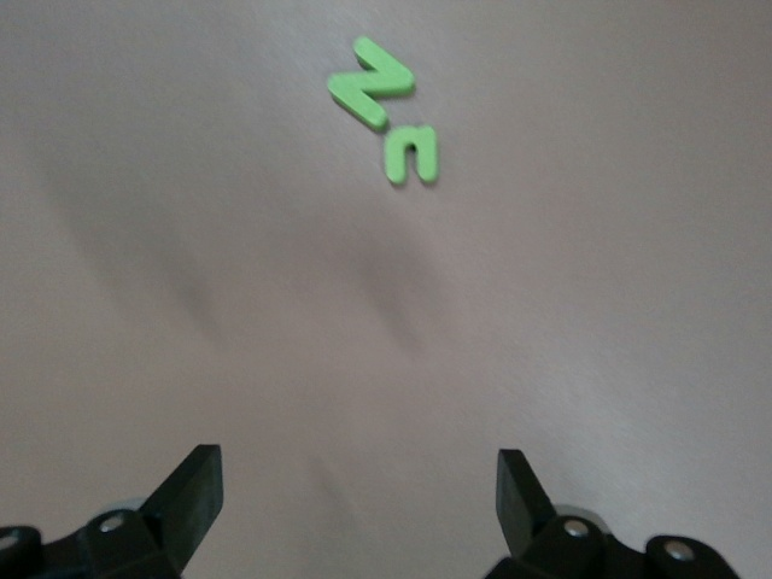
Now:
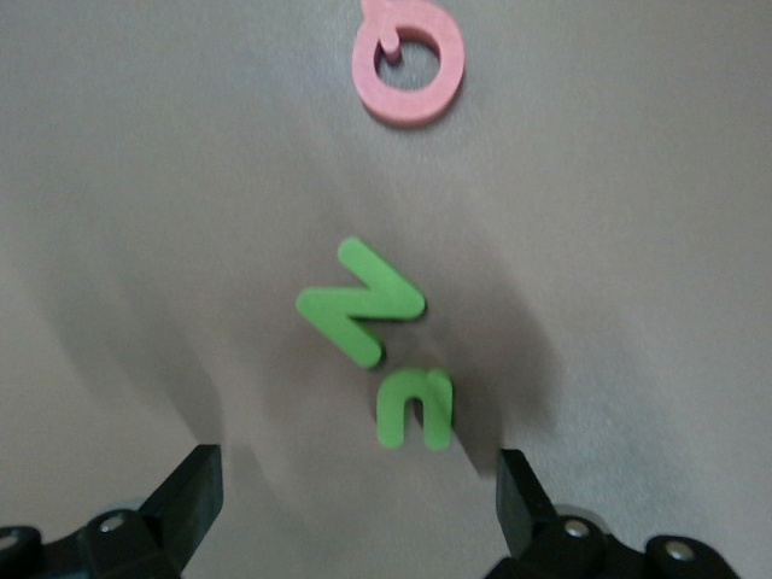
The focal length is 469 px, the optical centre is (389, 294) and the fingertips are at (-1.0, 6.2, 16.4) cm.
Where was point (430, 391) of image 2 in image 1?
[421, 138]
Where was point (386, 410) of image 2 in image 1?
[391, 153]
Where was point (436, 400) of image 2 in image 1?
[425, 143]
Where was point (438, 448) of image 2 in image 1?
[429, 177]
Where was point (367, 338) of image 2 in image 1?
[376, 105]
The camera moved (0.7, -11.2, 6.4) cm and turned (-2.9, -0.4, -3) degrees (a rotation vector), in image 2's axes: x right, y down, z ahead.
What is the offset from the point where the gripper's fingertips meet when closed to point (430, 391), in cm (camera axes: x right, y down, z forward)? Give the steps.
Same point in image 1: (421, 138)
Lens distortion: small
Without the rotation = (421, 138) rotated by (2.9, 0.4, 3) degrees = (434, 113)
Shift in y = 113 − 391 = -278 px
Pixels from centre = 113 − 294 = -181 px
Depth = (focal length × move down − pixels from centre × move ahead) ÷ shift = (469 × (-11.2) − (-181) × 6.4) ÷ (-278) = (-5252.8 − (-1158.4)) ÷ (-278) = -4094.4 ÷ (-278) = 14.7 cm
Right of the camera = (x − centre x) × depth ÷ focal length = (430 − 389) × 14.7 ÷ 469 = 1.3 cm
Down from the camera = (y − centre y) × depth ÷ focal length = (391 − 294) × 14.7 ÷ 469 = 3.0 cm
From the fingertips = (right, down, depth) − fingertips = (1.3, 3.0, 14.7) − (-1.0, 6.2, 16.4) = (2.3, -3.2, -1.7) cm
Between the fingers? no
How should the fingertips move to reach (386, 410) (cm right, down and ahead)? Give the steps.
Same point in image 1: (391, 153)
Lens distortion: small
Without the rotation = (391, 153) rotated by (2.9, 0.4, 3) degrees = (402, 127)
Shift in y = 127 − 410 = -283 px
Pixels from centre = 127 − 294 = -167 px
Depth = (focal length × move down − pixels from centre × move ahead) ÷ shift = (469 × (-11.2) − (-167) × 6.4) ÷ (-283) = (-5252.8 − (-1068.8)) ÷ (-283) = -4184 ÷ (-283) = 14.8 cm
Right of the camera = (x − centre x) × depth ÷ focal length = (386 − 389) × 14.8 ÷ 469 = -0.1 cm
Down from the camera = (y − centre y) × depth ÷ focal length = (410 − 294) × 14.8 ÷ 469 = 3.7 cm
From the fingertips = (right, down, depth) − fingertips = (-0.1, 3.7, 14.8) − (-1.0, 6.2, 16.4) = (0.9, -2.5, -1.6) cm
Between the fingers? no
